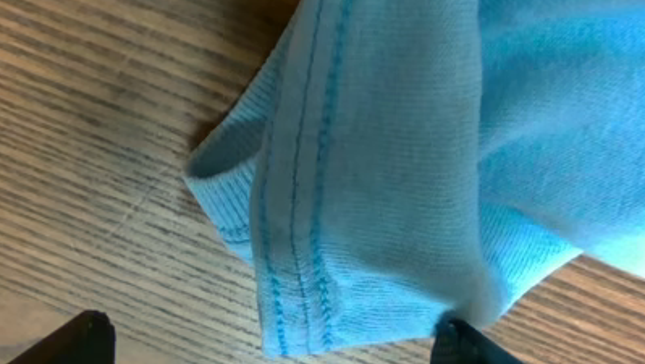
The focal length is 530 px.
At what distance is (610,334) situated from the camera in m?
0.124

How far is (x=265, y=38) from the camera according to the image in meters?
0.098

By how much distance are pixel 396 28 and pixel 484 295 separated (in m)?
0.052

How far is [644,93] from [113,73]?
0.093 meters

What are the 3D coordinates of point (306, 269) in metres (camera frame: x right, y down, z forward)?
(-0.003, 0.016, 0.096)

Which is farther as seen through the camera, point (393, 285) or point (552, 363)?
point (552, 363)

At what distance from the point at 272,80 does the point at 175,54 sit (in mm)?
20

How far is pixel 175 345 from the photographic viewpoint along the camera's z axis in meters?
0.132

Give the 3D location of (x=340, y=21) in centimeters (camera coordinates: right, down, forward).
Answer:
(0.3, -2.6, 8.3)

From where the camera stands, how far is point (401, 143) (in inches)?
3.36

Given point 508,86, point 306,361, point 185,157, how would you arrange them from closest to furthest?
point 508,86 < point 185,157 < point 306,361

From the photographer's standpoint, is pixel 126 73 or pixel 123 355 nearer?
pixel 126 73

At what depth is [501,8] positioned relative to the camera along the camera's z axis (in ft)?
0.269

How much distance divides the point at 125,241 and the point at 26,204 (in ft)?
0.080

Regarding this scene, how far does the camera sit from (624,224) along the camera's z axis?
0.091 meters

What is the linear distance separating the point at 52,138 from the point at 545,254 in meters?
0.104

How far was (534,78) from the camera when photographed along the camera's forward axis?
0.280 feet

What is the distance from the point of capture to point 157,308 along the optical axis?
12.7cm

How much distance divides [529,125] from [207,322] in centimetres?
8.6

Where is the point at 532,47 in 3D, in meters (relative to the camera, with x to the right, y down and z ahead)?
(0.033, -0.021, 0.084)

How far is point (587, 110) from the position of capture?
0.085m

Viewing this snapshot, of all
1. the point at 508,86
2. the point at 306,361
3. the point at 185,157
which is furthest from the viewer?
the point at 306,361
